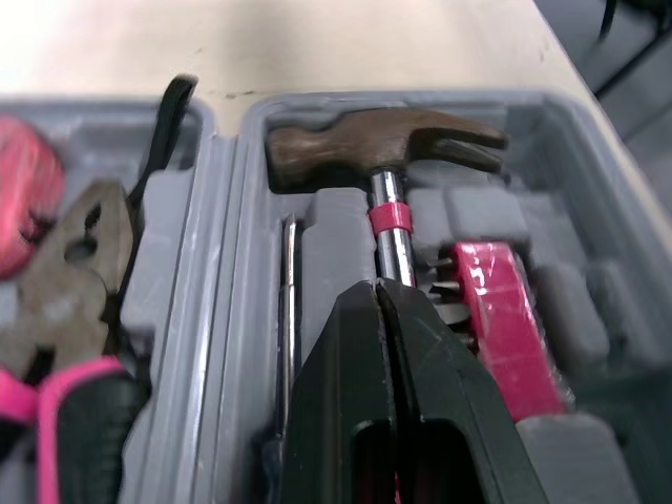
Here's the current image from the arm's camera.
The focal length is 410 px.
What's the range from the camera to the hammer located at (x=377, y=146)? [centimetres]
~12.8 cm
ok so the pink bit holder located at (x=498, y=314) and the point at (x=486, y=30), which one is further away from the camera in this shot
the point at (x=486, y=30)
camera to the point at (x=602, y=161) longer than camera to the point at (x=203, y=275)?
yep
Find the distance between the point at (x=428, y=376) and the camera. [centimetres]
~6.3 cm
Need depth of the point at (x=82, y=144) from the camera. [centimetres]
~13.1 cm
